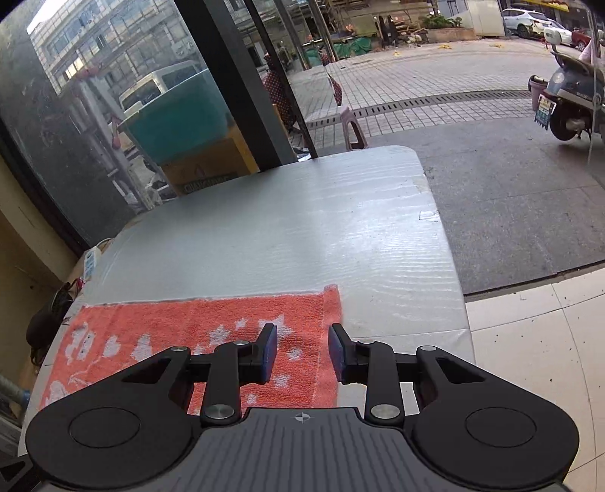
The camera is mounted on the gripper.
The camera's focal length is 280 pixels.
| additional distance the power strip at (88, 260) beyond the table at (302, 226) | 25 centimeters |
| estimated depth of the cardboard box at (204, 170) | 67 centimeters |
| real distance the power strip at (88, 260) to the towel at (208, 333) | 57 centimeters |
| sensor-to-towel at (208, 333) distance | 27 centimeters |
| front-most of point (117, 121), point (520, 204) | point (117, 121) |
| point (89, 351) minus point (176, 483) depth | 28 centimeters |
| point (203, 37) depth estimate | 32 centimeters |
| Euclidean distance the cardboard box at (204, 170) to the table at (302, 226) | 46 centimeters |
